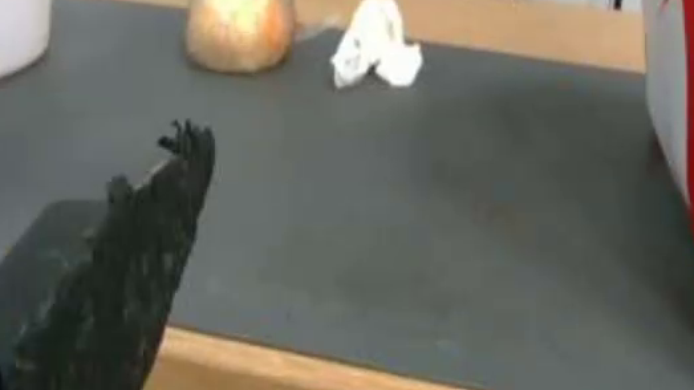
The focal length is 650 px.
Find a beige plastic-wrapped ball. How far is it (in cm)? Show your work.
Position in the image: (242, 21)
Edge pixels: (188, 12), (294, 17)
Span in the image = sqrt((294 - 188)**2 + (17 - 12)**2) = 106 px
Real span ~ 8.0 cm
Distance from the camera = focal length * real span / span in the image = 650 * 8.0 / 106 = 49.1 cm
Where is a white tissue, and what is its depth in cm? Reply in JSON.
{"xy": [374, 45], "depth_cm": 51.8}
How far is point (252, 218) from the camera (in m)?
0.332
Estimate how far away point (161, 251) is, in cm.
10.6
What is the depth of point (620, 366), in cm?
25.9
